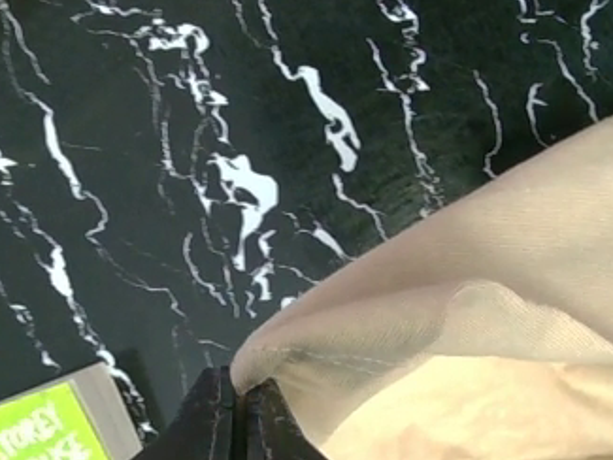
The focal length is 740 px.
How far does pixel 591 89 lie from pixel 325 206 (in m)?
0.12

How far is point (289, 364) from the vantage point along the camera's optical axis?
0.14 metres

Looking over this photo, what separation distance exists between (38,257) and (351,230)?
0.18 meters

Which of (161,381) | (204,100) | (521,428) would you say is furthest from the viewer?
(161,381)

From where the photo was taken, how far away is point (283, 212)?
359mm

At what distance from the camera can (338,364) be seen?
145mm

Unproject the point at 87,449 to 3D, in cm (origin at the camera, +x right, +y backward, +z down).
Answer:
(-11.7, -37.6, 11.7)

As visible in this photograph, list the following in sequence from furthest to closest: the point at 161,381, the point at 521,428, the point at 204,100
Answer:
the point at 161,381 > the point at 204,100 > the point at 521,428

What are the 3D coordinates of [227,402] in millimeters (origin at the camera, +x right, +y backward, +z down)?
(-14, -123, 29)

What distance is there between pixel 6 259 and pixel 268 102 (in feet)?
0.60

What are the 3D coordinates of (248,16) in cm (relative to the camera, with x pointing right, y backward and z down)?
(-2.8, -35.3, -10.0)

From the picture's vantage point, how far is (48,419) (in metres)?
0.38

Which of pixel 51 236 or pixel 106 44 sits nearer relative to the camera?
pixel 106 44

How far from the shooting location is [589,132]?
0.939 feet

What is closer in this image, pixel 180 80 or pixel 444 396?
pixel 444 396

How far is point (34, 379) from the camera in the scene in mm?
419

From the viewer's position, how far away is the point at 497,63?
32.3 cm

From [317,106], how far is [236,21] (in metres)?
0.06

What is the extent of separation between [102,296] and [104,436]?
7.6 centimetres

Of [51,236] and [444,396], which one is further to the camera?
[51,236]

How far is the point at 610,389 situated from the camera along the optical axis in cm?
31.8

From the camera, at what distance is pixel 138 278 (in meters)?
0.39

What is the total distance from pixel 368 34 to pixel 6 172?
0.21m
